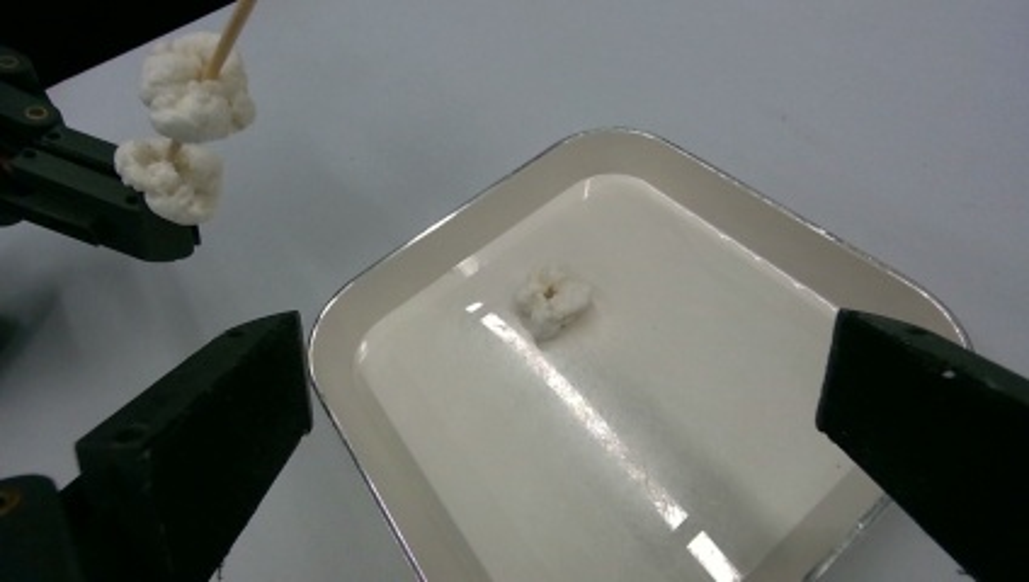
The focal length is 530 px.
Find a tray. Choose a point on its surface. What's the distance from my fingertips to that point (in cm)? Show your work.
Where the fingertips would meet: at (555, 321), depth ≈ 11.2 cm
Tray: at (610, 454), depth ≈ 14.9 cm
Forward = object depth − fingertip depth = 14.9 − 11.2 = 3.7 cm
Right of the fingertips ≈ 1.9 cm
Down from the fingertips ≈ 4.0 cm
Total distance = √(forward² + right² + down²) = √(3.7² + 1.9² + 4.0²) = 5.8 cm
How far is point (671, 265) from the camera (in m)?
0.182
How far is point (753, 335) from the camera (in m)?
0.161
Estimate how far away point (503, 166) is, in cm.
23.4
